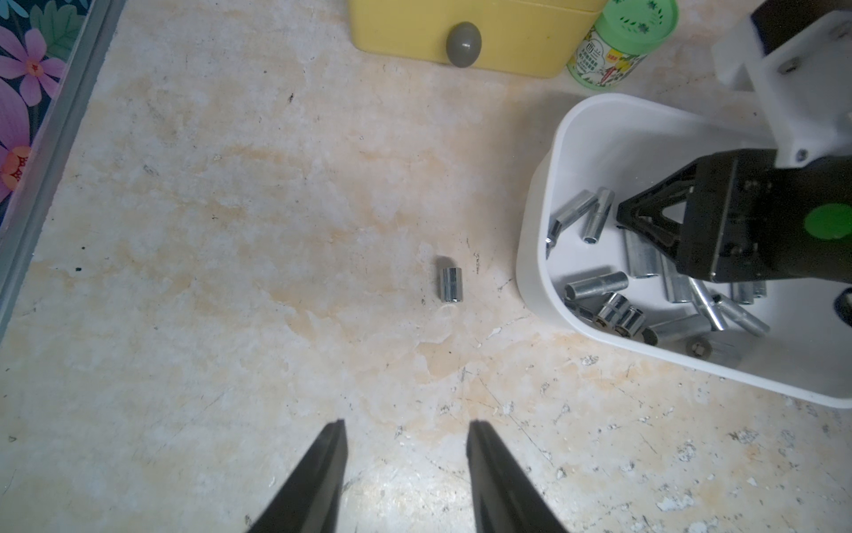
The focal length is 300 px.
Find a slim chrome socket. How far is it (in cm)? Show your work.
Pixel: (599, 215)
Edges: (588, 243), (608, 189)
Apparent size = sqrt((608 - 588)^2 + (243 - 189)^2) = 58 px
Actual size: about 4.9 cm
Distance from the camera = focal length * actual size / apparent size = 300 * 4.9 / 58 = 25.3 cm
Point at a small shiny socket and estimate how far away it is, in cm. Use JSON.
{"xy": [451, 274], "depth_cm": 23.3}
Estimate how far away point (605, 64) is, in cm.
26.0
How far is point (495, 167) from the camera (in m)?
0.267
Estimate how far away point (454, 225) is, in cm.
25.5
